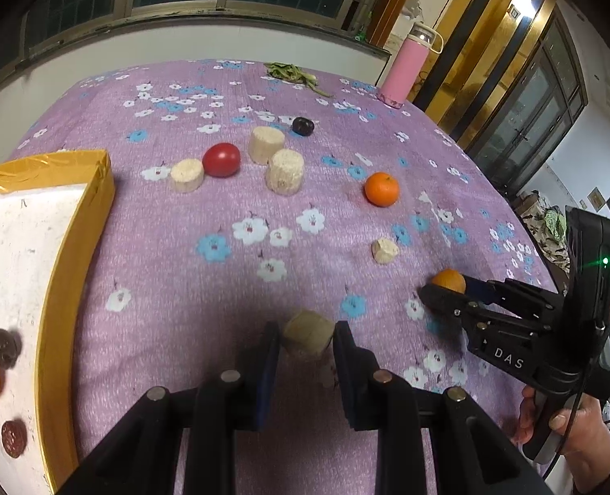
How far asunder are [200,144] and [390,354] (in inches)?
9.92

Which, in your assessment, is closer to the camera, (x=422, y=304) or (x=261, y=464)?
(x=261, y=464)

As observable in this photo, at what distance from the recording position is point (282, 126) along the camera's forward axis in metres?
0.28

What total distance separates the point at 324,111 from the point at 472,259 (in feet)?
0.98

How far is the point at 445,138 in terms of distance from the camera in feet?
1.59

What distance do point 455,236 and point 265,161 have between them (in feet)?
0.75

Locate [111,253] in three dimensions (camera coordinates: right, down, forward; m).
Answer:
(-0.133, 0.001, 0.133)

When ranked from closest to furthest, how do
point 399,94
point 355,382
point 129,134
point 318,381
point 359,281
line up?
point 355,382
point 318,381
point 359,281
point 129,134
point 399,94

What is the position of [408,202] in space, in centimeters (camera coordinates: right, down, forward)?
(11.6, -5.2, 26.0)

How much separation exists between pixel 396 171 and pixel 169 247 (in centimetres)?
27.1

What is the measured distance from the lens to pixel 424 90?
3.716 feet

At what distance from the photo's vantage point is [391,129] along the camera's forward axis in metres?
0.40

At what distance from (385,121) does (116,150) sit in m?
0.44

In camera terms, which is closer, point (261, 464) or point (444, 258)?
point (261, 464)

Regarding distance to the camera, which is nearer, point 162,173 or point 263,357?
point 263,357

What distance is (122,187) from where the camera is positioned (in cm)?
16.6

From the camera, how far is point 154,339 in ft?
0.37

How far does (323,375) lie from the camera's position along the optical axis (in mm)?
130

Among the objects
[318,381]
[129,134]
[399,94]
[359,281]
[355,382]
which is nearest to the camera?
[355,382]

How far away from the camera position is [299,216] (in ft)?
0.65

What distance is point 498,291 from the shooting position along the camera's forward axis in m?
0.17

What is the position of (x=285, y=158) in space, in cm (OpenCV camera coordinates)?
(-1.6, -7.2, 19.2)

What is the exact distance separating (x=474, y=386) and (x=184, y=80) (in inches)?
21.95
